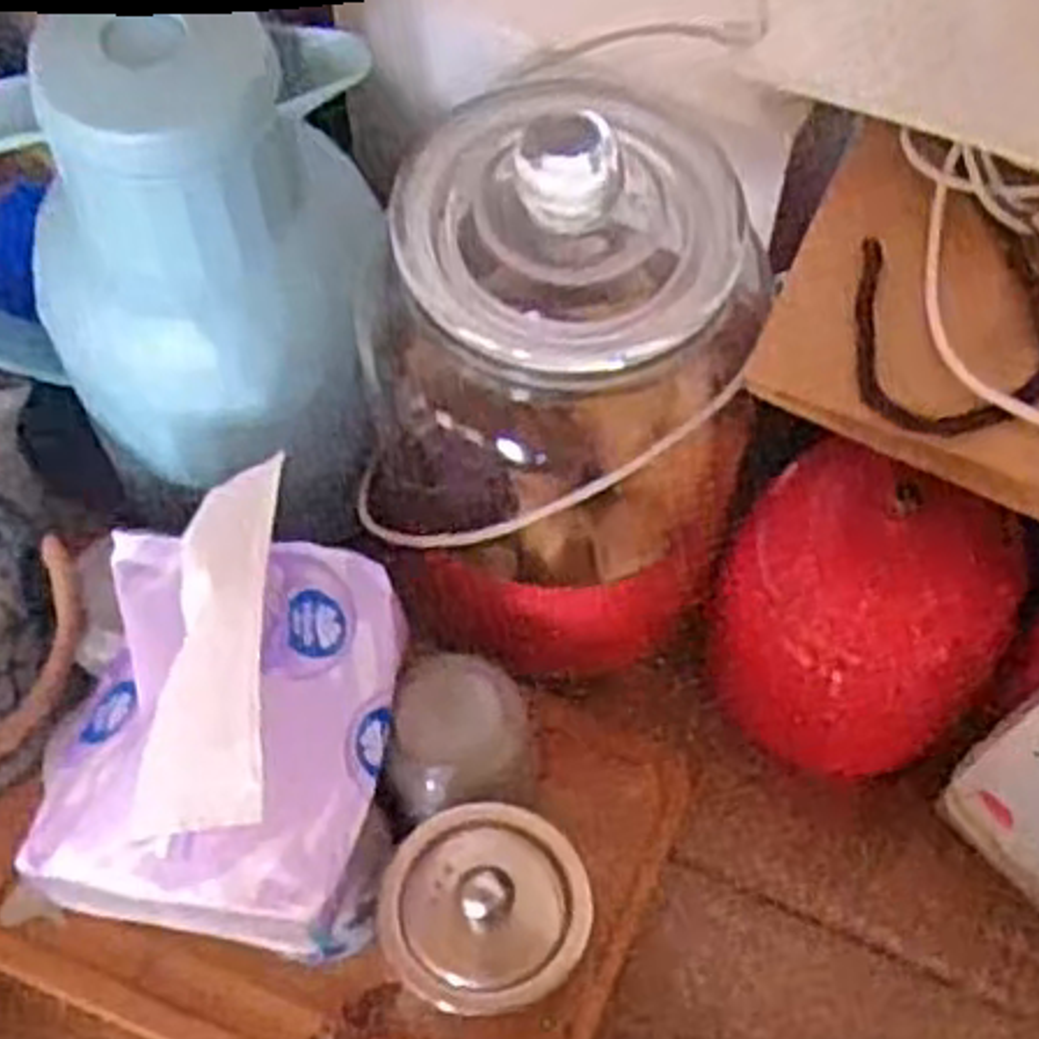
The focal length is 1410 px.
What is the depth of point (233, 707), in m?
0.429
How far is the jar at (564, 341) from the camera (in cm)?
52.5
